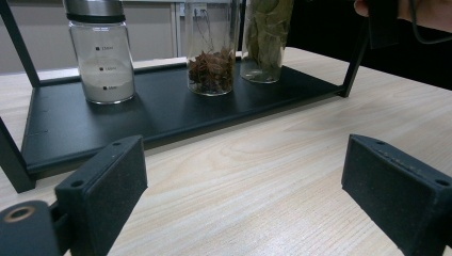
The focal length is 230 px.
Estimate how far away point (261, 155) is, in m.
0.216
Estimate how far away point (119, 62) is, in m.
0.253
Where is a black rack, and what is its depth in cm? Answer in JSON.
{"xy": [168, 114], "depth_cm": 25.8}
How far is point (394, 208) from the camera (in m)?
0.073
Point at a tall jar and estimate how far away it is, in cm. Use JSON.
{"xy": [211, 14], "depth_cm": 25.6}
